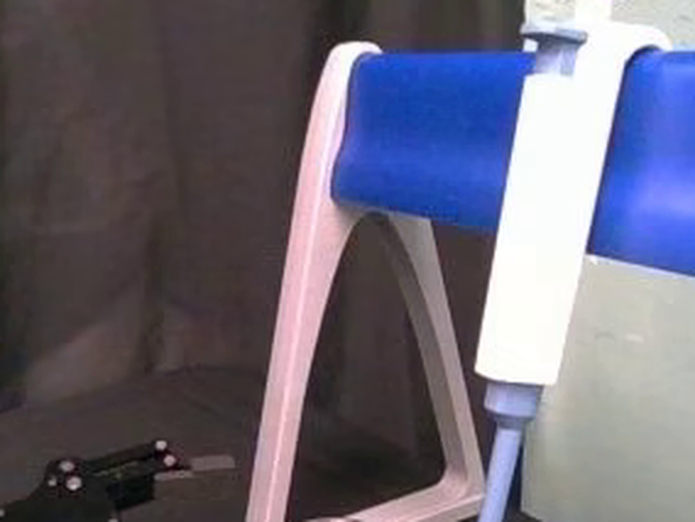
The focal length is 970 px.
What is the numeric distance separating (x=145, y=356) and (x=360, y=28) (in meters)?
0.33

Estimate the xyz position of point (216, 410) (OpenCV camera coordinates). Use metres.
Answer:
(-0.103, 0.117, 0.743)

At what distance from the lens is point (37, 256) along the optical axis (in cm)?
75.1

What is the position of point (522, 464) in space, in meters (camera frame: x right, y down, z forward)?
(0.180, 0.210, 0.995)

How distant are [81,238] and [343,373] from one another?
0.28 m

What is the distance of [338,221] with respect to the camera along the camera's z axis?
488 millimetres

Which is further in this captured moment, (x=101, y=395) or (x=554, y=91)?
(x=101, y=395)

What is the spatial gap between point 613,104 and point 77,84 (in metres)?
0.51

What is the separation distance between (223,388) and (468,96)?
44.4cm

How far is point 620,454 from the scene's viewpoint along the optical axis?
895 mm

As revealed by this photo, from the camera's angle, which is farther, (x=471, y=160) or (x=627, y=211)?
(x=471, y=160)

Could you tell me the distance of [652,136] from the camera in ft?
1.08

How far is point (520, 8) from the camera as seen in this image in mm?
864

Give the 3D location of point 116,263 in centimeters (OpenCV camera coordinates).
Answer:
(-19.1, 0.2, 78.8)

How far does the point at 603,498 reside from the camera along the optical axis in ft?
3.02

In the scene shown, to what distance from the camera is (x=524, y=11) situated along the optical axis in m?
0.88

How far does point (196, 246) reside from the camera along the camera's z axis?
0.82 metres

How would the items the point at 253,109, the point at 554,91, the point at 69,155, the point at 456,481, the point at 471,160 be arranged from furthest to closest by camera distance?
the point at 253,109, the point at 69,155, the point at 456,481, the point at 471,160, the point at 554,91

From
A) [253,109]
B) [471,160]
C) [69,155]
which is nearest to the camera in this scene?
[471,160]

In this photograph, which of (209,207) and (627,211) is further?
(209,207)

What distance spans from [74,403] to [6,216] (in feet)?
0.52

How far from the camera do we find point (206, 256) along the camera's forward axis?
0.82 m

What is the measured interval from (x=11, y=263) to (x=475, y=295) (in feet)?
1.31
